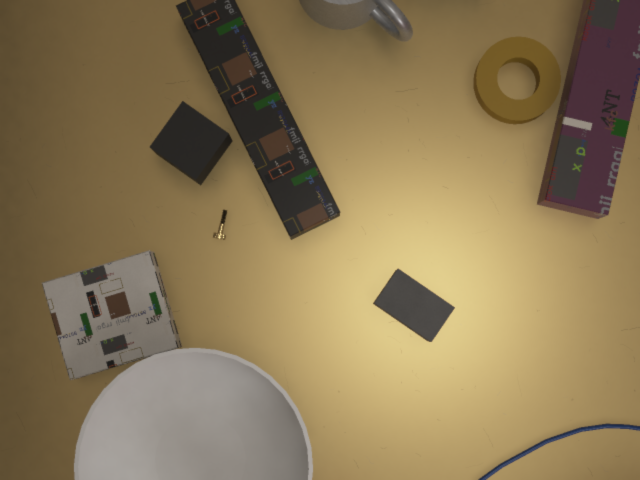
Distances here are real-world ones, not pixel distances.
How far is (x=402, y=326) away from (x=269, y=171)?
0.510 ft

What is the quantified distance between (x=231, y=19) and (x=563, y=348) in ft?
1.144

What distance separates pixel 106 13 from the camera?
3.347ft

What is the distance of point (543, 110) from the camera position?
3.270 ft

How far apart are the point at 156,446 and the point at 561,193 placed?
35.3cm

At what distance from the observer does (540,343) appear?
100.5 centimetres

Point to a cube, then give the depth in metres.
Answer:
[191, 143], 0.972 metres

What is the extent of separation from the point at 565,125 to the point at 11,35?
0.424 metres

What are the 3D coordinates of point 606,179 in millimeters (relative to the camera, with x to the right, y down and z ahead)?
(209, -44, 974)

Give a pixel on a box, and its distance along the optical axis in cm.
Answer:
(259, 114), 97.6 cm

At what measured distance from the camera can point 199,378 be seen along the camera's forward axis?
985mm

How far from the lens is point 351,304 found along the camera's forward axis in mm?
1007

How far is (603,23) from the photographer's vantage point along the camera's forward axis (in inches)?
38.64

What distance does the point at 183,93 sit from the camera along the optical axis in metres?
1.016

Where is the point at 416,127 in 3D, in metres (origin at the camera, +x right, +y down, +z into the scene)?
(0.073, -0.086, 1.015)

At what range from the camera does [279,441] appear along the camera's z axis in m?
0.982
